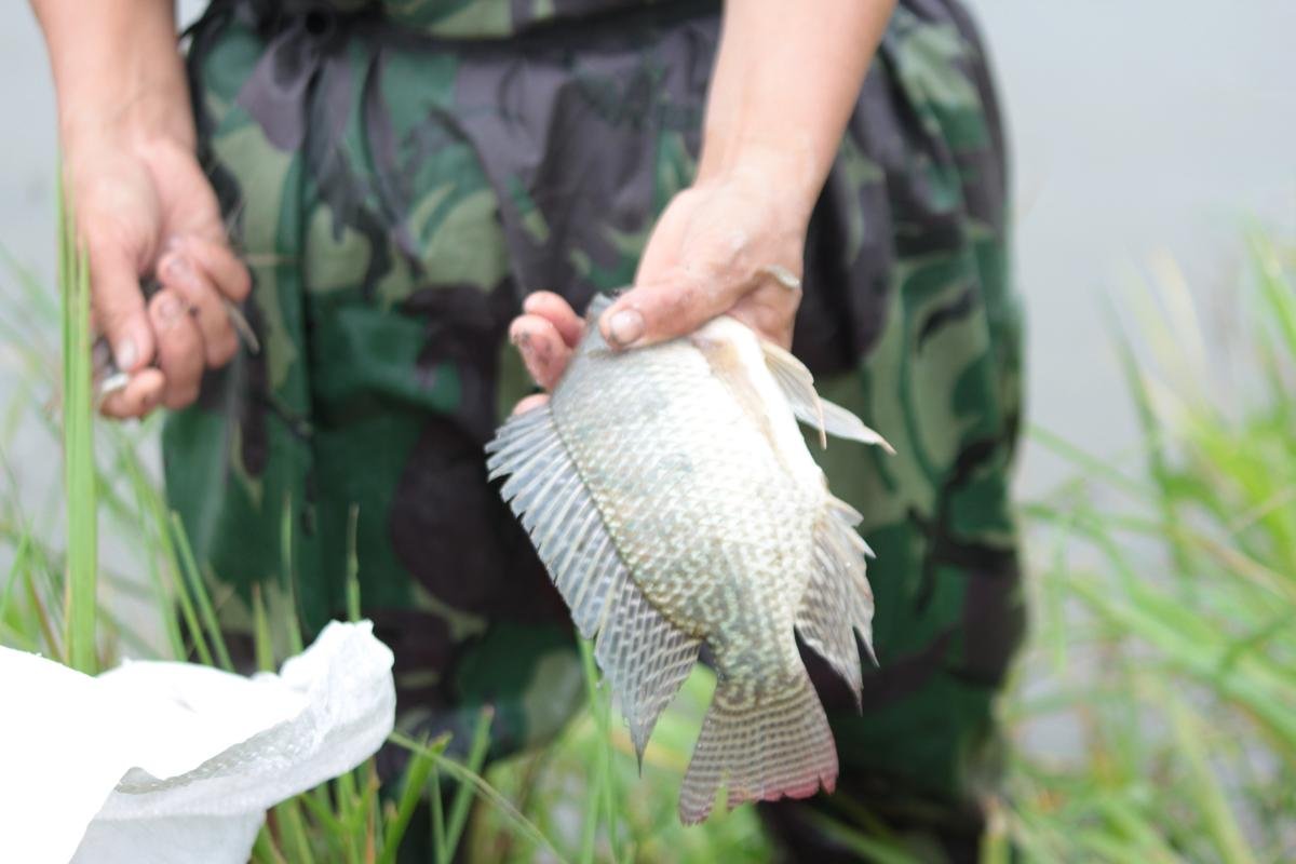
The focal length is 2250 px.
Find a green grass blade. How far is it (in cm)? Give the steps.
Pixel: (78, 454)
Endpoints: (63, 193), (85, 671)
Size in pixels = √((85 - 63)² + (671 - 193)²) = 479 px
Physical size ≈ 17.0 cm
Depth = focal length · physical size / size in pixels = 2250 · 17.0 / 479 = 79.9 cm
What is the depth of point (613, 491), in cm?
79.9
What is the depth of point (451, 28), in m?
0.966
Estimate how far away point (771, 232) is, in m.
0.827
